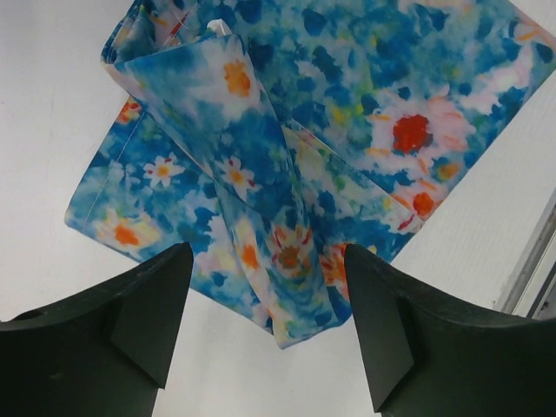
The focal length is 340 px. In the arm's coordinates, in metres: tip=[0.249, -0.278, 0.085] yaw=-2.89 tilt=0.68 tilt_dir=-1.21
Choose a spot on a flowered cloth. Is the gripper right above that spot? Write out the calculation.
Flowered cloth: pixel (261, 174)
Spot straight below the gripper: (270, 242)
Error right in the image ≈ -0.002 m
Error up in the image ≈ 0.033 m
Image right, in the arm's axes = (cos(yaw), sin(yaw)) = (cos(-2.89), sin(-2.89)) = (-0.969, -0.249)
Image up, in the arm's axes = (-sin(yaw), cos(yaw)) = (0.249, -0.969)
Move = error right × image right + error up × image up = -0.002 × (-0.969, -0.249) + 0.033 × (0.249, -0.969) = (0.010, -0.031) m
Target = tip + move = (0.249, -0.278) + (0.010, -0.031) = (0.259, -0.309) m
Distance to move = √(0.010² + (-0.031)²) = 0.033 m
Lined up (within 0.02 m)? 0.033 ≥ 0.02, so no
